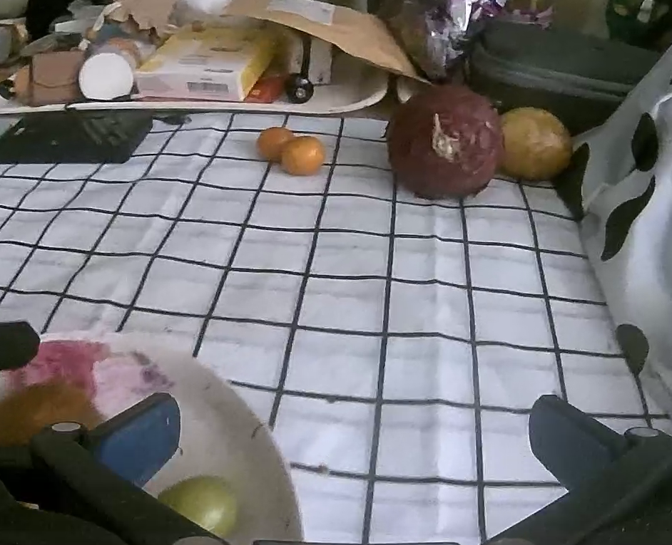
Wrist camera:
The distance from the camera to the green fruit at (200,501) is 17.1 cm.
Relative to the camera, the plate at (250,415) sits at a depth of 19.8 cm.
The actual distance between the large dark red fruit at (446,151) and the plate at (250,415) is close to 19.8 cm.
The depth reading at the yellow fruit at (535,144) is 34.8 cm.
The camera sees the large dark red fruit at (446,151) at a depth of 31.3 cm.
